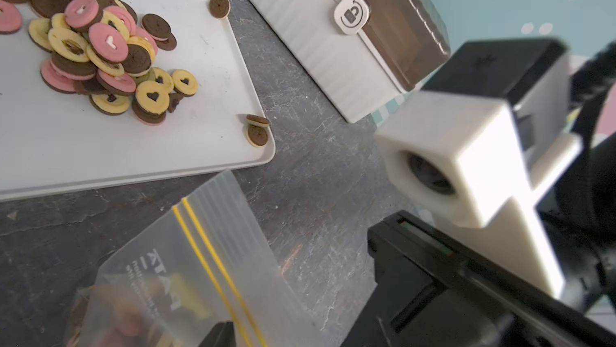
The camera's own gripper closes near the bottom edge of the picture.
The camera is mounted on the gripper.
Alignment to the white tray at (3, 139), two components please: lateral and vertical.
left: 0.217m; up: 0.024m
Along the tool's pointing axis, how far past the tip is the white tray?
about 0.129m
